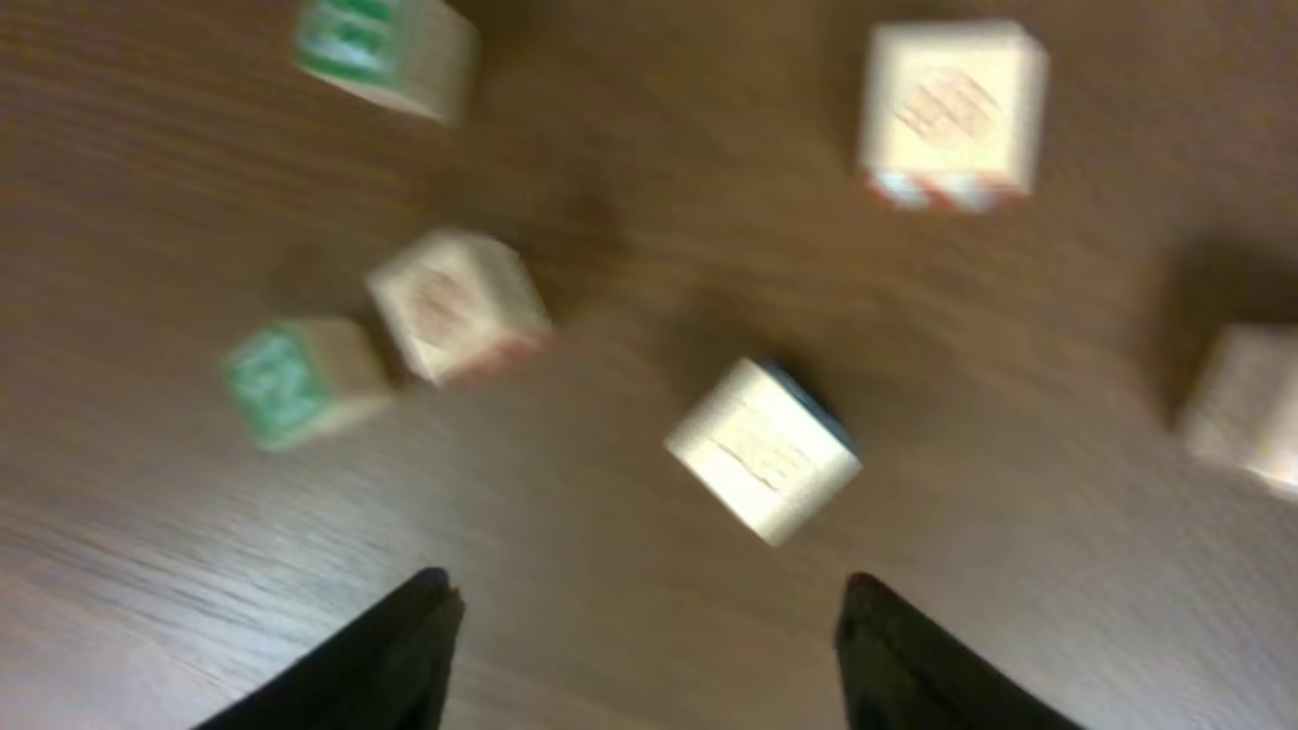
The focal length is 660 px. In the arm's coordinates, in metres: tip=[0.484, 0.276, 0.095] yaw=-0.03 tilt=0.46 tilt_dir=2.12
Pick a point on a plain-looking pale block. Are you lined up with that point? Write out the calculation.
Plain-looking pale block: at (759, 443)
Where the gripper would land: (717, 491)
Error right in the picture ~ 0.010 m
Error up in the picture ~ 0.012 m
Picture right, in the arm's axes = (cos(yaw), sin(yaw)) = (cos(-0.03), sin(-0.03)) = (1.000, -0.030)
Picture up, in the arm's axes = (-sin(yaw), cos(yaw)) = (0.030, 1.000)
Move = error right * picture right + error up * picture up = 0.010 * (1.000, -0.030) + 0.012 * (0.030, 1.000) = (0.010, 0.012) m
Target = tip + move = (0.484, 0.276) + (0.010, 0.012) = (0.494, 0.288) m
Length of the move = sqrt(0.010**2 + 0.012**2) = 0.016 m
Lined up (within 0.02 m)? 0.016 < 0.02, so yes
